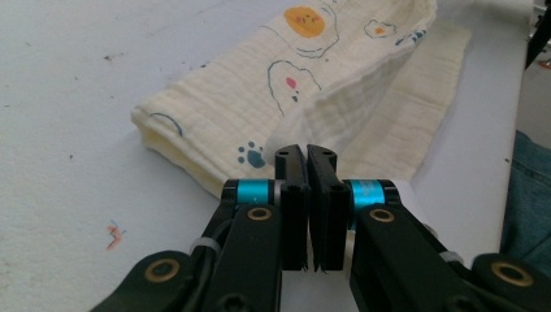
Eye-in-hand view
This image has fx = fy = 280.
Am I right that the cloth at (260, 98) is closer to the camera than the surface at (248, 151), or not? It may not be in the frame, in which case answer 'N/A'.
No.
nearer the camera? the surface at (296, 245) or the surface at (419, 187)
The surface at (296, 245).
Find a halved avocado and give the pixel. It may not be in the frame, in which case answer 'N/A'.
N/A
